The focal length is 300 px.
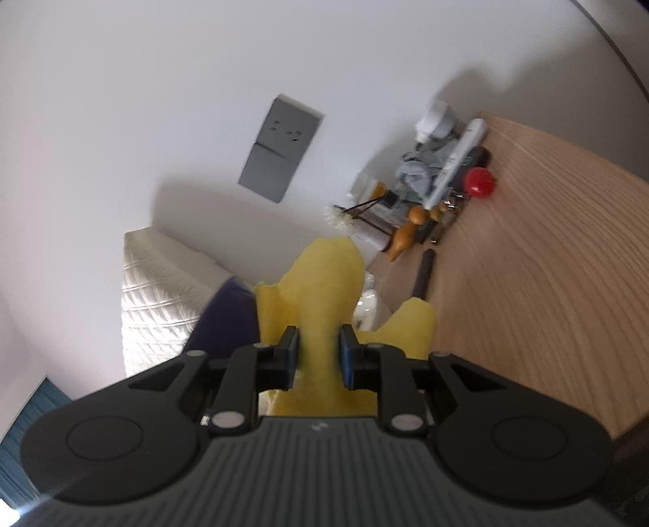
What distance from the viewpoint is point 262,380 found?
0.09 m

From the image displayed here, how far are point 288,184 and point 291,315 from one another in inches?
15.87

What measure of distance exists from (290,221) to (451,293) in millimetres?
354

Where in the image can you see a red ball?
[480,181]

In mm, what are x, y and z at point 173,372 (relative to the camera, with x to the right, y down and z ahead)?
(-43, 29, 74)

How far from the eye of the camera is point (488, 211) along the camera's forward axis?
27.1 centimetres

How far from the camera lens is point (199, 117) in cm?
45.4

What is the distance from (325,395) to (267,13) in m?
0.49

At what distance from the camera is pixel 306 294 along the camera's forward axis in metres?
0.15

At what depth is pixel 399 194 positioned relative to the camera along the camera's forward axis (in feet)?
1.38

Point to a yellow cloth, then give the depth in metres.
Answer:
(321,292), 0.149 metres

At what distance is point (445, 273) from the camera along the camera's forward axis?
307 mm

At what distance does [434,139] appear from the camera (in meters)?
0.37

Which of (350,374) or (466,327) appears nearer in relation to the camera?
(350,374)

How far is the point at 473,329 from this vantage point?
21.9 centimetres

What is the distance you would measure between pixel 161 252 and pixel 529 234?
608mm

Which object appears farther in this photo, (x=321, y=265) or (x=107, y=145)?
(x=107, y=145)

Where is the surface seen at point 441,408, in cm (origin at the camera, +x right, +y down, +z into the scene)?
(3.2, 3.9, 7.4)

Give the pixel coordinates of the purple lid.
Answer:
(231, 316)

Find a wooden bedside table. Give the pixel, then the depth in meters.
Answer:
(548, 264), 0.168 meters

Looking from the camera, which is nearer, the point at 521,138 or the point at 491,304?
the point at 491,304
